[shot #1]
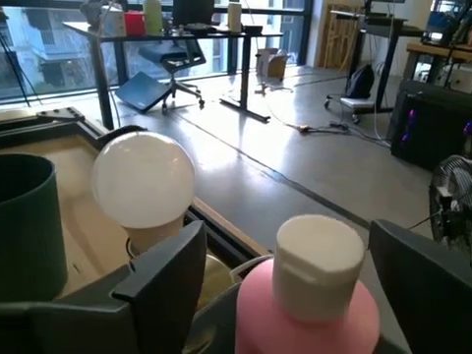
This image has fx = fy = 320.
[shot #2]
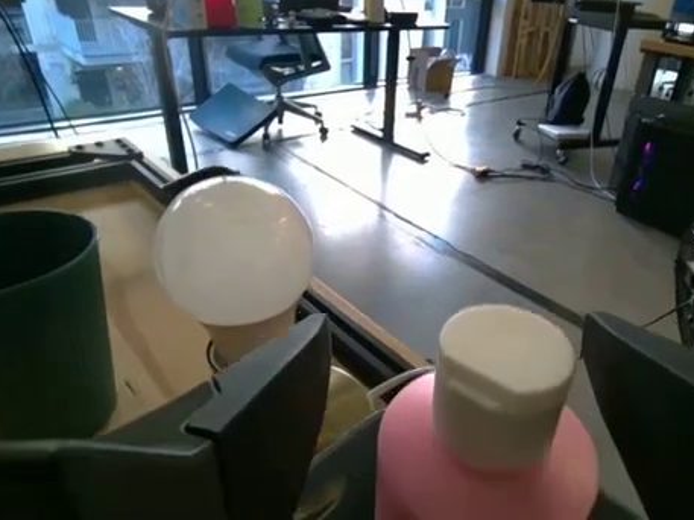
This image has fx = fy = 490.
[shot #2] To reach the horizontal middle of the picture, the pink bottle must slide left.
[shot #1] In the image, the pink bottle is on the right.
